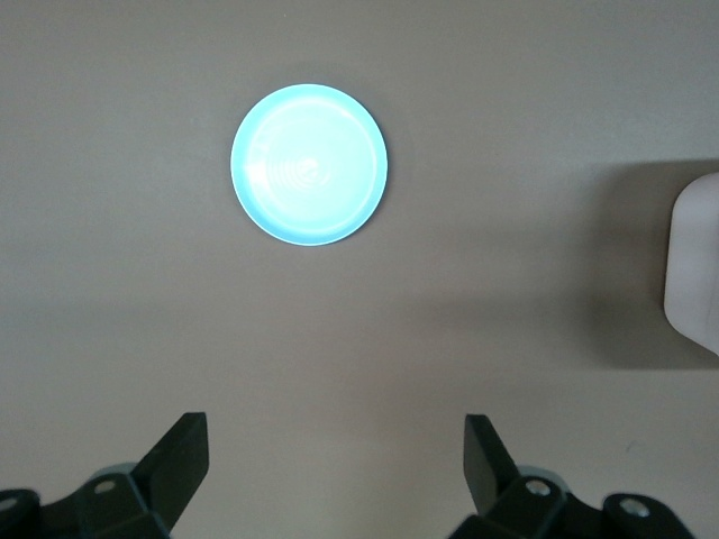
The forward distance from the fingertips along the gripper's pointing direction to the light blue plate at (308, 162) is 37.3 cm.
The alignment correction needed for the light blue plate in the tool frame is 5.6 cm to the left and 16.4 cm up.
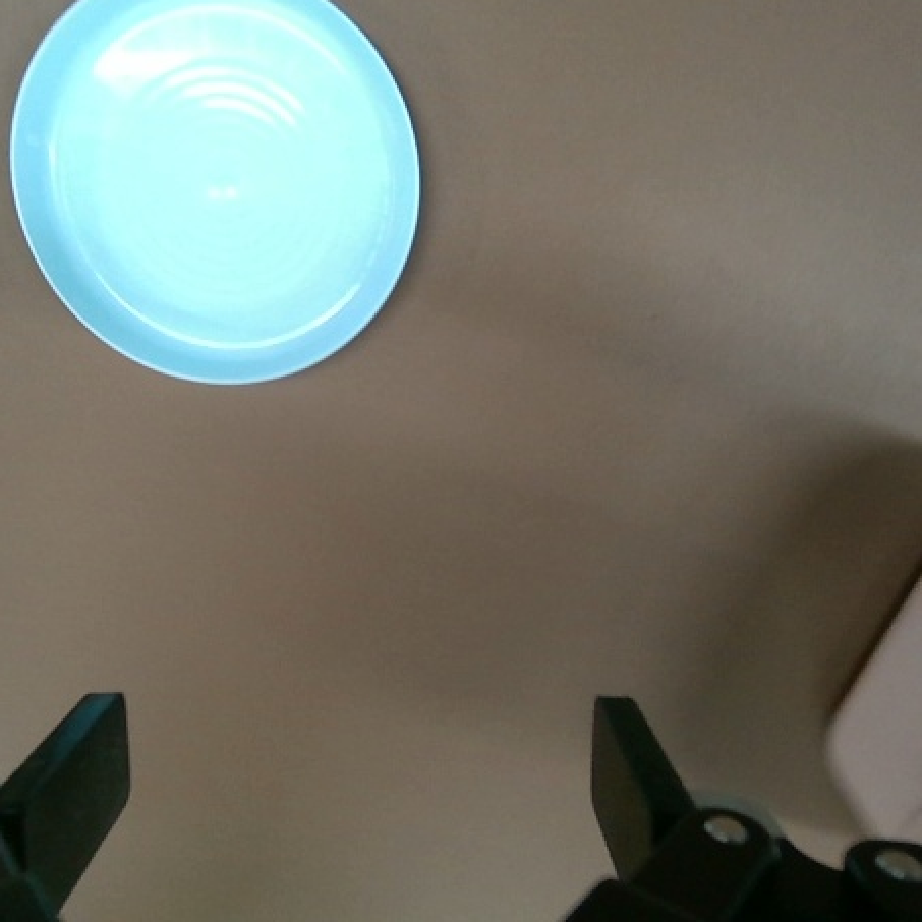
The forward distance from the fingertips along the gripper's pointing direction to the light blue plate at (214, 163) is 21.9 cm.
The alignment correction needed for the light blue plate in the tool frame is 8.1 cm to the left and 17.4 cm up.
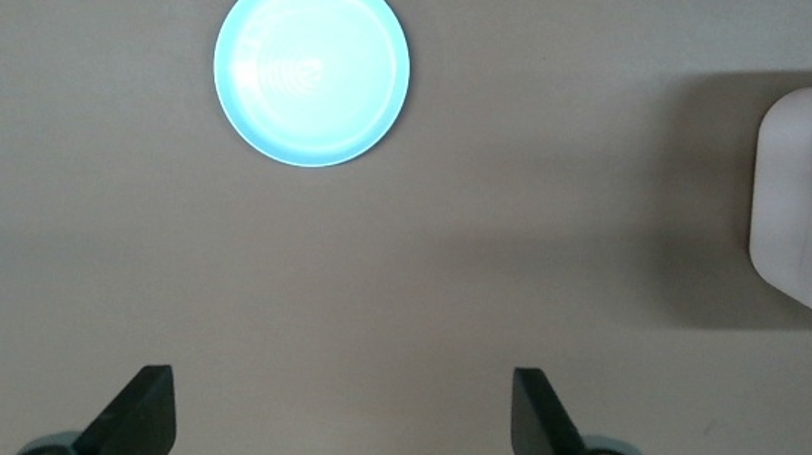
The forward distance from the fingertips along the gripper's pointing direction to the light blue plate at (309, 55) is 40.1 cm.
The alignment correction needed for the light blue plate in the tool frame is 5.7 cm to the left and 15.1 cm up.
